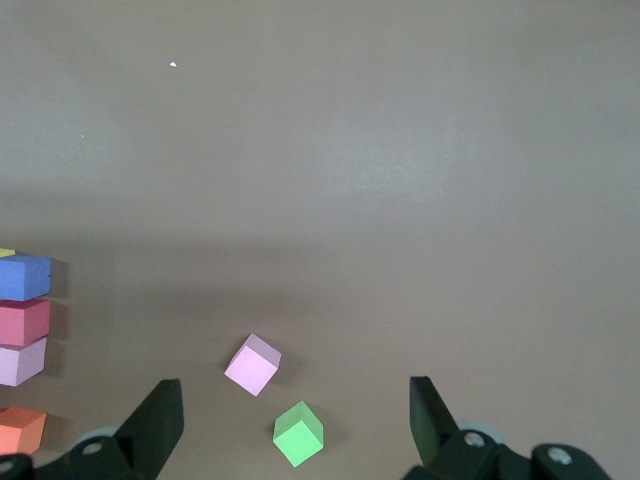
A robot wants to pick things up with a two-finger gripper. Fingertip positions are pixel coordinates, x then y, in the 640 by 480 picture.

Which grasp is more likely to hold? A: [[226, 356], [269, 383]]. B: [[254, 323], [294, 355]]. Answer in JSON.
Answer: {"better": "A", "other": "misses"}

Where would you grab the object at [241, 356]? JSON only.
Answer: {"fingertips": [[233, 347], [274, 377]]}

